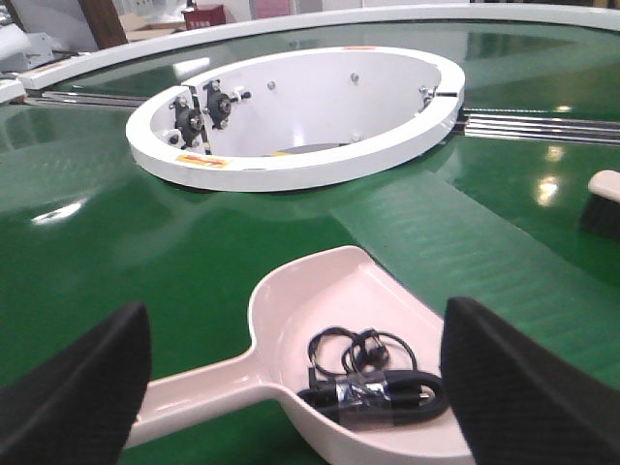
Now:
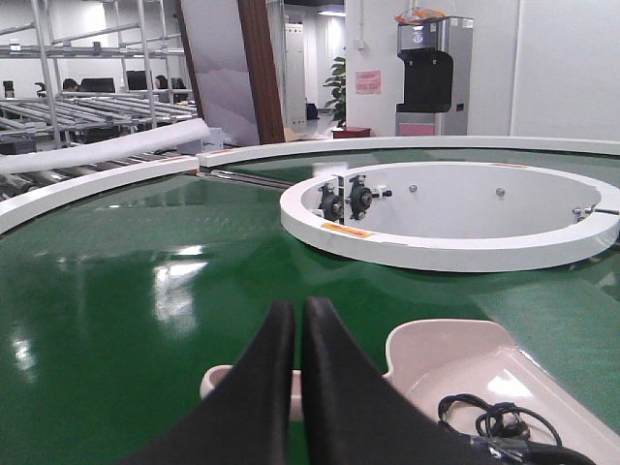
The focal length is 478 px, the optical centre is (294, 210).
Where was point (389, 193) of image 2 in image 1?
[248, 94]
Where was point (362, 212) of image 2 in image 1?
[224, 120]
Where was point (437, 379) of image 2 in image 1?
[305, 315]
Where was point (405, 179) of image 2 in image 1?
[262, 77]
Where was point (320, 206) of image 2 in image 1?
[175, 125]
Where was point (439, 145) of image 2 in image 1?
[293, 27]
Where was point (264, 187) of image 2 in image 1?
[109, 108]
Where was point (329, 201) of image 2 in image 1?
[185, 117]
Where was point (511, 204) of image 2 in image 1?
[366, 89]
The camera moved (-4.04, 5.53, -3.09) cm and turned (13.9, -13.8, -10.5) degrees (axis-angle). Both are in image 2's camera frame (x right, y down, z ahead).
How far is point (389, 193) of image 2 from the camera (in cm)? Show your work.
Match in image 1: (248, 94)
Lens distortion: small
Without the rotation = (248, 94) rotated by (-13.9, 13.8, 10.5) degrees = (374, 216)
Shift in y = 216 - 193 = 23 px
Pixels from centre = 216 - 210 = 6 px
Depth = (focal length · move down - pixels from centre · move ahead) / shift = (478 · 5.53 - 6 · (-3.09)) / 23 = (2643.34 - (-18.54)) / 23 = 2661.88 / 23 = 115.7 cm
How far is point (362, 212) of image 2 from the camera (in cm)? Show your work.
Match in image 1: (224, 120)
Lens distortion: small
Without the rotation = (224, 120) rotated by (-13.9, 13.8, 10.5) degrees = (347, 237)
Shift in y = 237 - 212 = 25 px
Pixels from centre = 237 - 210 = 27 px
Depth = (focal length · move down - pixels from centre · move ahead) / shift = (478 · 5.53 - 27 · (-3.09)) / 25 = (2643.34 - (-83.43)) / 25 = 2726.77 / 25 = 109.1 cm
